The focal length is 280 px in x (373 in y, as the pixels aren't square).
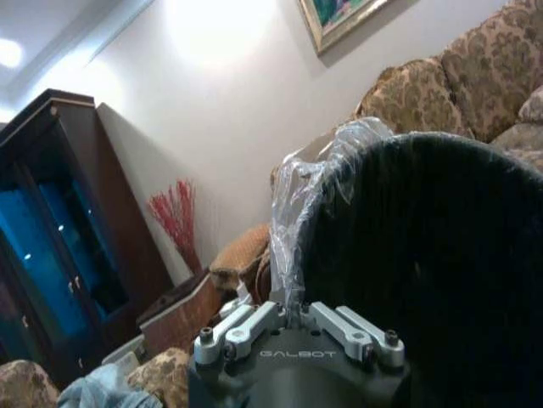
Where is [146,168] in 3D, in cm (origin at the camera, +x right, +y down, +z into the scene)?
(-111.7, -24.1, 239.9)

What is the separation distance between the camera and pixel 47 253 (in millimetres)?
2183

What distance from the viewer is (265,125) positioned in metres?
2.227

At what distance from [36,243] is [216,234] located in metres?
1.415

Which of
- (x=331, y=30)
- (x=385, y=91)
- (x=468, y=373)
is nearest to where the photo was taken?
(x=468, y=373)

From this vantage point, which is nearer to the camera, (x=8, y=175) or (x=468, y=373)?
(x=468, y=373)

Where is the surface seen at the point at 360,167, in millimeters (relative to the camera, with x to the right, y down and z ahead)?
(72, -24, 233)

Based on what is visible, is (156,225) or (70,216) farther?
(156,225)

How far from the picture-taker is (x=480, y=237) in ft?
0.770

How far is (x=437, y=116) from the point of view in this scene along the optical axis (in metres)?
1.744

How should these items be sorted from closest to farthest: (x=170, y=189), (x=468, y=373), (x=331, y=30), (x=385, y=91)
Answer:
1. (x=468, y=373)
2. (x=385, y=91)
3. (x=331, y=30)
4. (x=170, y=189)

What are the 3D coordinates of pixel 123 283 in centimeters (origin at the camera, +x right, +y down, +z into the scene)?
(-117.7, 45.3, 213.9)

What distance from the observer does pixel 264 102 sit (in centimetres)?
220.8

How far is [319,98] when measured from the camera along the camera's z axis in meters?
2.152

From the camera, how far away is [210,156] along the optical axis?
2315 mm

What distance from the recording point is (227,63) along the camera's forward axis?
2.203 m

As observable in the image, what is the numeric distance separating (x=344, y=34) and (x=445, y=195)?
209.1 cm

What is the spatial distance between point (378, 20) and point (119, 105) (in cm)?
215.9

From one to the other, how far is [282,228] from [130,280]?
87.78 inches

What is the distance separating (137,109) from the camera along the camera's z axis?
2.342 metres

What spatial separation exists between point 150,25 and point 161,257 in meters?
1.466

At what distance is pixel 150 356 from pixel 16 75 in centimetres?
221.3

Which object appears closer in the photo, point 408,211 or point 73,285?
point 408,211
